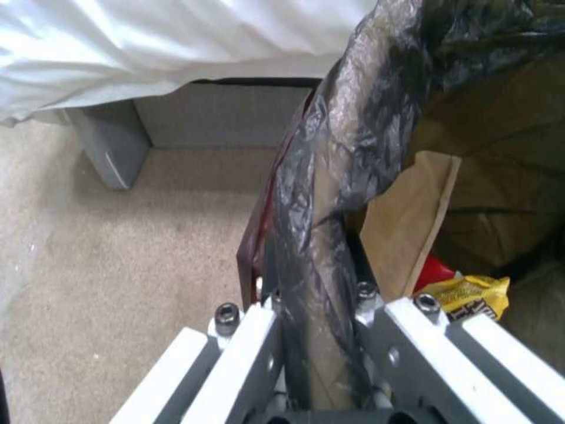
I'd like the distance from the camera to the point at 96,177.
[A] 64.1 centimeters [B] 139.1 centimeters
A
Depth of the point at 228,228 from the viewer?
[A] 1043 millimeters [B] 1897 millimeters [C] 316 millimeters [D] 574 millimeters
D
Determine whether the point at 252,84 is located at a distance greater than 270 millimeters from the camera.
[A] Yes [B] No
A
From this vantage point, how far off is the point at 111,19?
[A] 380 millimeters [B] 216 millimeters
A
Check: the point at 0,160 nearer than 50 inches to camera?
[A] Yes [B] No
A
